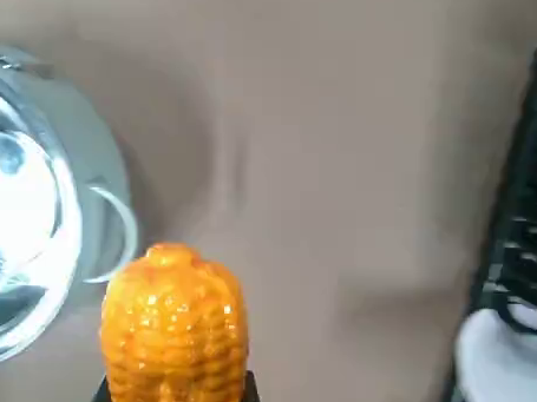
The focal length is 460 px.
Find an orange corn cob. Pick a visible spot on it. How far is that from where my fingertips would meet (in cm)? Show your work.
Where the fingertips would meet: pixel (181, 390), depth ~ 15.6 cm
Orange corn cob: pixel (175, 328), depth ~ 11.2 cm
Ahead = object depth - fingertip depth = 11.2 - 15.6 = -4.4 cm
Right of the fingertips ~ 0.1 cm
Down from the fingertips ~ -3.1 cm
Distance = sqrt(ahead**2 + right**2 + down**2) = sqrt((-4.4)**2 + 0.1**2 + (-3.1)**2) = 5.4 cm
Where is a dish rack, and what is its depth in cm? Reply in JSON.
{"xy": [529, 272], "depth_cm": 37.6}
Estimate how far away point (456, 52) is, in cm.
38.9
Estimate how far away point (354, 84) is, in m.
0.403
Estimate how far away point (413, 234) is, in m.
0.420
